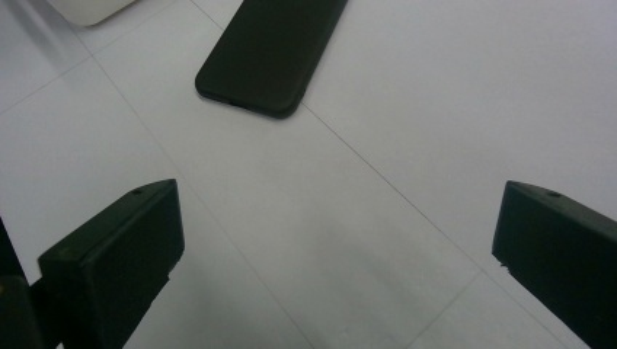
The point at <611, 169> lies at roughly 17.9 centimeters from the camera.
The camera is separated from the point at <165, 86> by 23.5 centimeters.
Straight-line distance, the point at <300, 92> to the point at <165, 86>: 10.5 centimeters.
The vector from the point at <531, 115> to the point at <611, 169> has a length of 5.1 centimeters.
